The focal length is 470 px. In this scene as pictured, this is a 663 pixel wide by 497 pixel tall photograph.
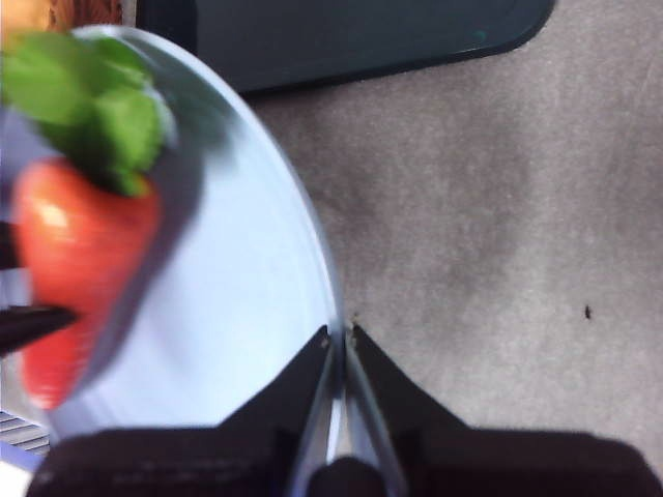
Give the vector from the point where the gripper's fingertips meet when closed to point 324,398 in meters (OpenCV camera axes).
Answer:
(-0.004, 0.003, -0.021)

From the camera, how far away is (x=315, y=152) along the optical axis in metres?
0.271

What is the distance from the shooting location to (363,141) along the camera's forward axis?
0.257m

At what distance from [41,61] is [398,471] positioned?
145 mm

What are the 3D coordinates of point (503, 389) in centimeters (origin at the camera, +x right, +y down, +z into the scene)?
(7.5, 6.6, 21.5)

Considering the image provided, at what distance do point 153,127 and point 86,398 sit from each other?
138 mm

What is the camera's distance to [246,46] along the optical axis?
0.293 m

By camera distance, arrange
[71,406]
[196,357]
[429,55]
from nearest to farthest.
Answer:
[196,357] → [71,406] → [429,55]

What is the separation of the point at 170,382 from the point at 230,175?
9.4 cm

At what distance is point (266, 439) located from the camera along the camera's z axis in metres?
0.057

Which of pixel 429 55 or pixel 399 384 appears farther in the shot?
pixel 429 55

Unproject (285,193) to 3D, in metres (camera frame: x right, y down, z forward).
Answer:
(-0.017, -0.017, 0.150)

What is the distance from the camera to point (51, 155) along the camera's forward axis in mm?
196

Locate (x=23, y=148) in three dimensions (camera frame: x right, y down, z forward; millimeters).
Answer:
(-130, -41, 193)

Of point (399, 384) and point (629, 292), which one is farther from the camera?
point (629, 292)

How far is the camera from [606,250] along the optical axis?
199mm

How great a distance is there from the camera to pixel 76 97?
140 millimetres

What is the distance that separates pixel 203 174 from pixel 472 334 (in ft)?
0.468

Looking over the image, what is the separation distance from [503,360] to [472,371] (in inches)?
0.61

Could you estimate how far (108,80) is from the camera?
14.4cm

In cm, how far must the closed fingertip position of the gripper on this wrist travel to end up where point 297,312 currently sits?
3.8

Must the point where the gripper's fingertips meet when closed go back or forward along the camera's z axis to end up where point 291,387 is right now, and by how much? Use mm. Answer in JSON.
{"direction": "back", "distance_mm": 30}

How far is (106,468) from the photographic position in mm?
53

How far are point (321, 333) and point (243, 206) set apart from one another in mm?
61

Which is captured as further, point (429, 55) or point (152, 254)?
point (429, 55)

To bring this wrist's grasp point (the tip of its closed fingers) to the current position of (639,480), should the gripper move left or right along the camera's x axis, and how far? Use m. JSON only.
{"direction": "right", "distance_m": 0.033}

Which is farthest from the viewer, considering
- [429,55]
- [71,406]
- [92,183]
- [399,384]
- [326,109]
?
[326,109]
